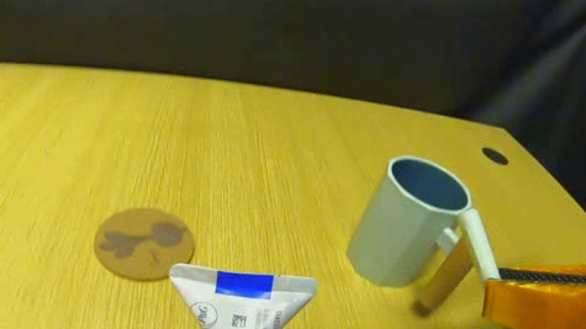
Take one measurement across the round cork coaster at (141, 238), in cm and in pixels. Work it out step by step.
Actual size ≈ 8.5 cm
Edges: (95, 243), (194, 243)
Size in the image = 194 - 95 = 99 px
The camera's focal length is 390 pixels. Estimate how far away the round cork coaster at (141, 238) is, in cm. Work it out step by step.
Distance = focal length · actual size / size in the image = 390 · 8.5 / 99 = 33.5 cm
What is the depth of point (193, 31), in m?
0.568
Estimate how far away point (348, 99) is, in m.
0.677
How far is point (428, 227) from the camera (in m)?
0.275
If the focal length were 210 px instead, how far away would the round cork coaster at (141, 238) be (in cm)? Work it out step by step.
Distance = focal length · actual size / size in the image = 210 · 8.5 / 99 = 18.0 cm
